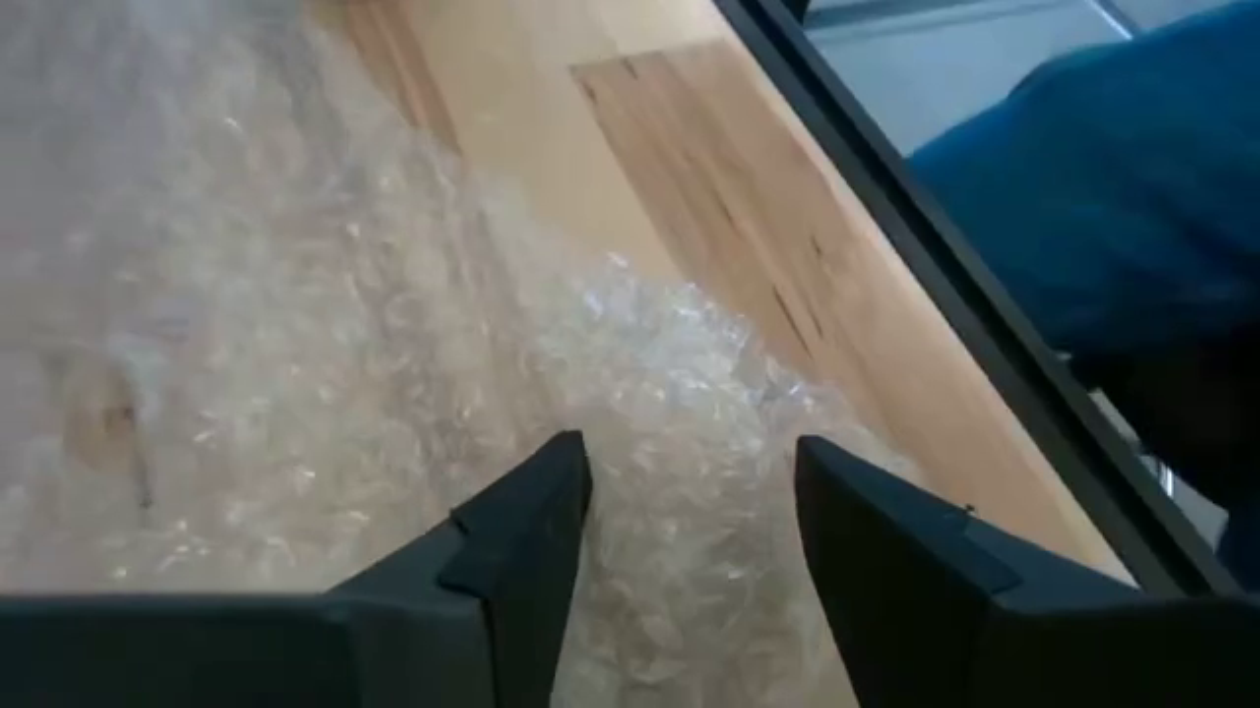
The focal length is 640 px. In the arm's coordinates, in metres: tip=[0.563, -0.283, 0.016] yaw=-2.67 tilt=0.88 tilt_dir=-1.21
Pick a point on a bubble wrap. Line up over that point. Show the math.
Bubble wrap: pixel (670, 425)
Spot straight below the gripper: (685, 484)
Offset right in the picture ≈ -0.003 m
Offset up in the picture ≈ 0.011 m
Picture right, in the arm's axes = (cos(yaw), sin(yaw)) = (cos(-2.67), sin(-2.67)) = (-0.891, -0.454)
Picture up, in the arm's axes = (-sin(yaw), cos(yaw)) = (0.454, -0.891)
Move = offset right × picture right + offset up × picture up = -0.003 × (-0.891, -0.454) + 0.011 × (0.454, -0.891) = (0.008, -0.008) m
New position = tip + move = (0.563, -0.283) + (0.008, -0.008) = (0.571, -0.291) m
Distance to move = √(0.008² + (-0.008)²) = 0.011 m
Already lined up (within 0.02 m)? 0.011 < 0.02, so yes
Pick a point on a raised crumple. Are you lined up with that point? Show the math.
Raised crumple: pixel (660, 374)
Spot straight below the gripper: (685, 484)
Offset right in the picture ≈ -0.005 m
Offset up in the picture ≈ 0.022 m
Picture right, in the arm's axes = (cos(yaw), sin(yaw)) = (cos(-2.67), sin(-2.67)) = (-0.891, -0.454)
Picture up, in the arm's axes = (-sin(yaw), cos(yaw)) = (0.454, -0.891)
Move = offset right × picture right + offset up × picture up = -0.005 × (-0.891, -0.454) + 0.022 × (0.454, -0.891) = (0.014, -0.017) m
New position = tip + move = (0.563, -0.283) + (0.014, -0.017) = (0.577, -0.300) m
Distance to move = √(0.014² + (-0.017)²) = 0.022 m
Lined up (within 0.02 m)? 0.022 ≥ 0.02, so no
